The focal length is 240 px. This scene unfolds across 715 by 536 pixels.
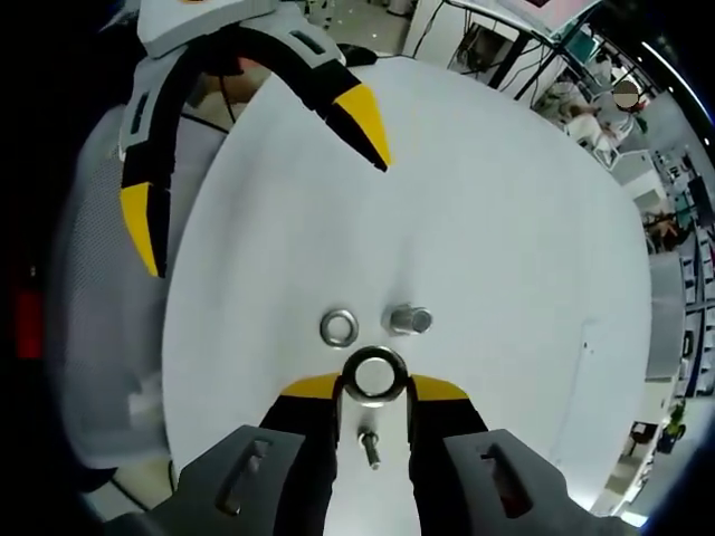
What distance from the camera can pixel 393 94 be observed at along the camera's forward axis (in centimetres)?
27.6

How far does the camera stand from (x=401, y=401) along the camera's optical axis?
8.03 inches

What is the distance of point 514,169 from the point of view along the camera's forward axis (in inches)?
10.91

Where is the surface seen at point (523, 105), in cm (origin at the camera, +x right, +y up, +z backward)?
(34.0, 36.3, -32.9)

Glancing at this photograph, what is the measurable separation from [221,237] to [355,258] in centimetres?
14.3

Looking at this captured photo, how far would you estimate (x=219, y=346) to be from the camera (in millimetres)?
193

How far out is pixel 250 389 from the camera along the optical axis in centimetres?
19.0

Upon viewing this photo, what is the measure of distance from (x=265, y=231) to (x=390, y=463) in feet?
0.899

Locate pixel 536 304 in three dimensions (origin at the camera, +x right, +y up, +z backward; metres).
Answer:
(0.215, -0.039, -0.241)

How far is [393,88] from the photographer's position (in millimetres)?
280

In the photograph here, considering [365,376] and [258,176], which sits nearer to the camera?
[365,376]

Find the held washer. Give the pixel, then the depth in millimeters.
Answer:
(374, 374), 207 millimeters

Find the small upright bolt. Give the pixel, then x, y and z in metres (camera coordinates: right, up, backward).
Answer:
(368, 446), at (0.002, -0.154, -0.170)

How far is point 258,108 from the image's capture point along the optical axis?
0.248m

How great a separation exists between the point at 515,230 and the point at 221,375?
0.373 meters

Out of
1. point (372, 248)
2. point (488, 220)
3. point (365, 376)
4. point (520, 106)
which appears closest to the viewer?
point (365, 376)

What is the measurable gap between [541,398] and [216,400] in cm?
39.2

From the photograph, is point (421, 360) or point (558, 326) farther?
point (558, 326)

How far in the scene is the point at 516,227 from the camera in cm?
25.6
